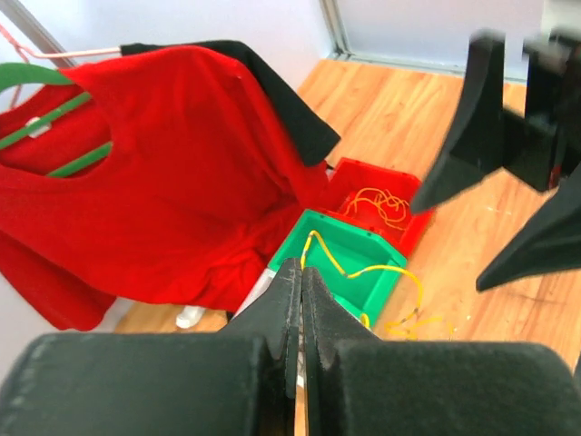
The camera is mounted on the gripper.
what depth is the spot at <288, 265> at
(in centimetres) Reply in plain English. 13.9cm from the camera.
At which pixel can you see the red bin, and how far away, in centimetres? <377, 202>, 69.9cm
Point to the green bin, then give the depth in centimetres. <366, 250>, 63.5cm
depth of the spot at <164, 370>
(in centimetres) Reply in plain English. Close to 3.3cm.
